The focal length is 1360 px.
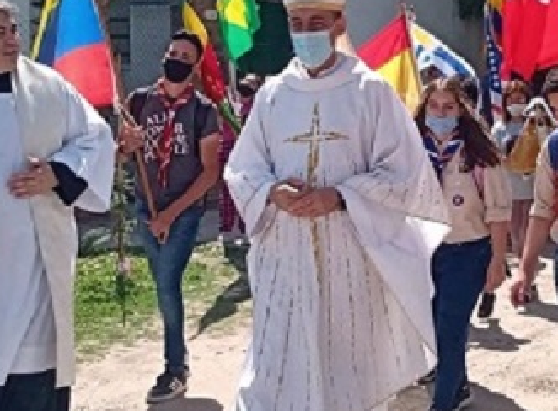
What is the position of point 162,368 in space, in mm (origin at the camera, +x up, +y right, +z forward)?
(-989, -704, 8423)

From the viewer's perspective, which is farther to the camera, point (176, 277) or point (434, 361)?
point (176, 277)

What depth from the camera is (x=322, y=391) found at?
211 inches

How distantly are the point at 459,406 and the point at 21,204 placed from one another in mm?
2672

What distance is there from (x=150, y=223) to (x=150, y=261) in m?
0.26

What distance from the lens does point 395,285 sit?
5.43 metres

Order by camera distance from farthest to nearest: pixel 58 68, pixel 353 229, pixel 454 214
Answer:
1. pixel 58 68
2. pixel 454 214
3. pixel 353 229

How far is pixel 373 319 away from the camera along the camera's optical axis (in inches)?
217

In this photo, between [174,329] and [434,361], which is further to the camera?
[174,329]

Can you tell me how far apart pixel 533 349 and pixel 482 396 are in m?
1.21

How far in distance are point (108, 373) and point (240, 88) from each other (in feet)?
19.7

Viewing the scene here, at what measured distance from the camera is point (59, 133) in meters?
5.98

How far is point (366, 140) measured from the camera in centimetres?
547

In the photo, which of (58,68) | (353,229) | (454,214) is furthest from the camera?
(58,68)

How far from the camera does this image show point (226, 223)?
44.1 feet

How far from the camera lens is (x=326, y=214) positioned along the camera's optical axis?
538 centimetres

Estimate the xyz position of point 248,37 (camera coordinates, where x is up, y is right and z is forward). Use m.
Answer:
(1.29, -0.23, 10.53)

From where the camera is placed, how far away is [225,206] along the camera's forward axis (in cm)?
1326

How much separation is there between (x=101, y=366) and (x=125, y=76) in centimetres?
883

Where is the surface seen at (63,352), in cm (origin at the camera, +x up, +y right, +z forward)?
(-64, -94, 606)

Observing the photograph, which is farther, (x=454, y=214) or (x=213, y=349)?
(x=213, y=349)

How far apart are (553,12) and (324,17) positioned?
1411 millimetres

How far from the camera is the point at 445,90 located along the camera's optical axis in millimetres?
6910
